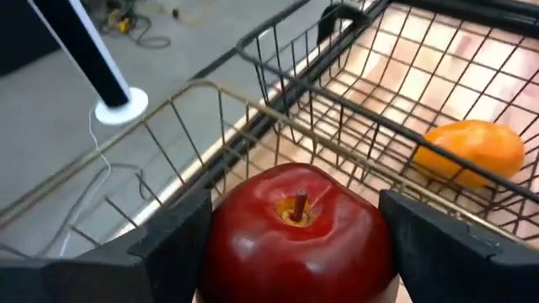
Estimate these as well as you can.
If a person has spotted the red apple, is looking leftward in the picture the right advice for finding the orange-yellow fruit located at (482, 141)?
no
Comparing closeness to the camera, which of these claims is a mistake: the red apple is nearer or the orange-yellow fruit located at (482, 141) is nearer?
the orange-yellow fruit is nearer
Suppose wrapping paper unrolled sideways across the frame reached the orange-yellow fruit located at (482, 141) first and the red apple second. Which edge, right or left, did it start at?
right
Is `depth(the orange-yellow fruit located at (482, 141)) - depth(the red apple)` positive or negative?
positive
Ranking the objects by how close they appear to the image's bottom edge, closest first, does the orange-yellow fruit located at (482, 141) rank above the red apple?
no
